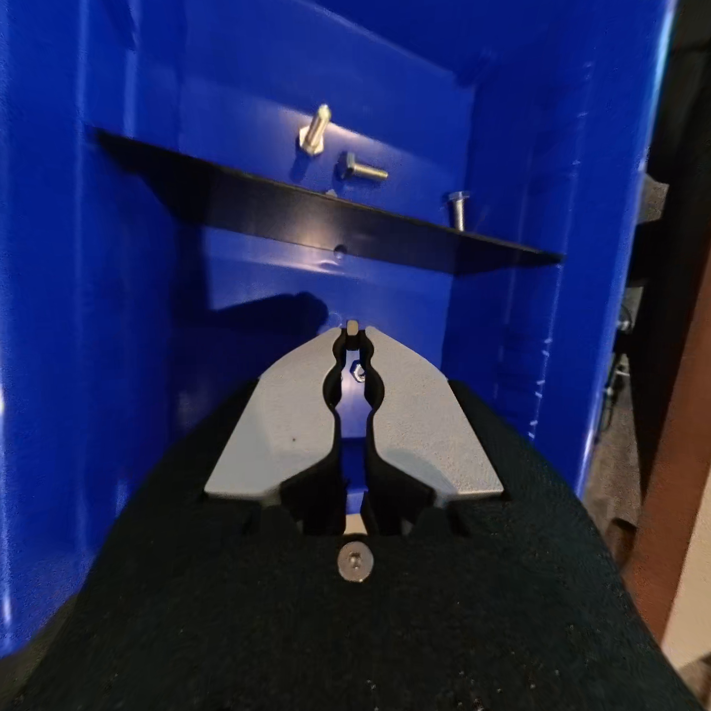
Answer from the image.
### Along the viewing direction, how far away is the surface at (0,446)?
Roughly 2.8 inches from the viewpoint.

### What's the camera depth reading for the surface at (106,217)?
It's 4.0 inches away.

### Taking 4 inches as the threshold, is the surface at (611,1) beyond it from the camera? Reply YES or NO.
YES.

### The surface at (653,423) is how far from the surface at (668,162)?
They're about 10.3 inches apart.

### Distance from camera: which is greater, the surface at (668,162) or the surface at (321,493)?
Farther: the surface at (668,162)

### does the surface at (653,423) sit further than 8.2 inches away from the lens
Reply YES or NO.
YES.

